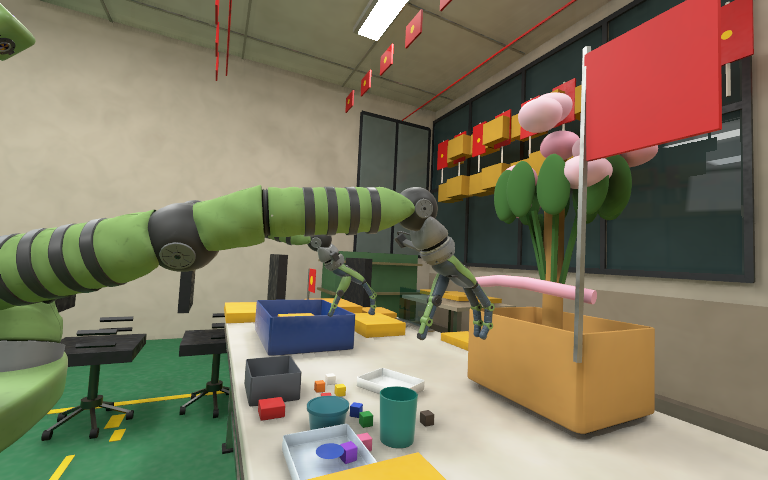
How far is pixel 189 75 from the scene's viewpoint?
15.867 feet

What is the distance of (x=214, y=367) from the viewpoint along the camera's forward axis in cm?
267.2

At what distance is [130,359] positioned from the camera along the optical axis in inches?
87.15

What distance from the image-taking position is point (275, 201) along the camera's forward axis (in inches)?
19.58

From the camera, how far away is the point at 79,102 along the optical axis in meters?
4.285

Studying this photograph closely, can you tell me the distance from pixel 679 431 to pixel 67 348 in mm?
3111

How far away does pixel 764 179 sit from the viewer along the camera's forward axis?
8.484ft

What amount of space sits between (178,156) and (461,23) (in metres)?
4.162

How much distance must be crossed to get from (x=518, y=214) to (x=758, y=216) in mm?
2899

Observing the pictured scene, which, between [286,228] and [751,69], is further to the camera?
[751,69]

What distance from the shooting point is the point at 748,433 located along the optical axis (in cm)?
245.3

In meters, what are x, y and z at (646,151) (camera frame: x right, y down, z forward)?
(0.721, -0.243, 0.930)

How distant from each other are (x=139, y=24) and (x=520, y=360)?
600.1 centimetres

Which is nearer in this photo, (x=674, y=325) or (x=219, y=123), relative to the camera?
(x=674, y=325)

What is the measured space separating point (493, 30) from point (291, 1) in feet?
8.194

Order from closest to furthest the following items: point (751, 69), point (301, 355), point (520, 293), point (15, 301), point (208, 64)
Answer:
1. point (15, 301)
2. point (301, 355)
3. point (751, 69)
4. point (520, 293)
5. point (208, 64)

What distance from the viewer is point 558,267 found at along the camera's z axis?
3.499ft

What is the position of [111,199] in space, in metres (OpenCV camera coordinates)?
(-3.537, -0.526, 4.398)

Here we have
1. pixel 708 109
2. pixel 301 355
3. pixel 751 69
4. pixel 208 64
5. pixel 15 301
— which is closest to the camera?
pixel 15 301

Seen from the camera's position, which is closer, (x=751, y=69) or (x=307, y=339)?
(x=307, y=339)

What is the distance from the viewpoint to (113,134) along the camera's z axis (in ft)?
14.528

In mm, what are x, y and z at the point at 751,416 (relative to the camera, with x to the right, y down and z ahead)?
(2776, 1333, 2560)

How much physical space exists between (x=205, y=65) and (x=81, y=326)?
386.9cm
